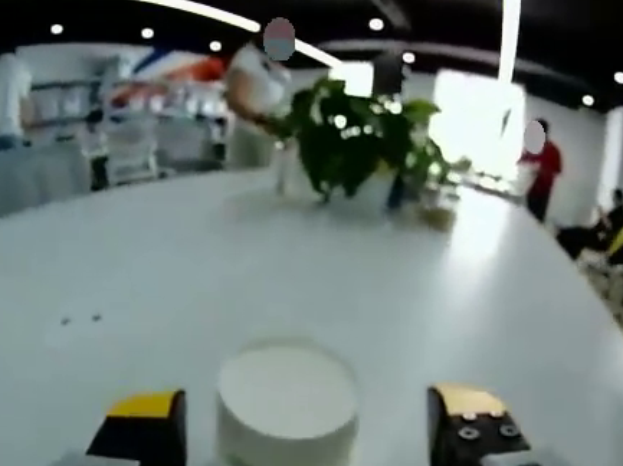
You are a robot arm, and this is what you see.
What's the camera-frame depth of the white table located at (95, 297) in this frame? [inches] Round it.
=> 10 inches
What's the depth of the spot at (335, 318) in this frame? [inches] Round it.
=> 11 inches
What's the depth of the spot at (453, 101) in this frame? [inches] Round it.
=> 172 inches
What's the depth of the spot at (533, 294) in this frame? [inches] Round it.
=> 15 inches
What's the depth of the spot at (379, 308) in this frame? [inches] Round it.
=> 12 inches
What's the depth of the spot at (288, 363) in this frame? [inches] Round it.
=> 4 inches
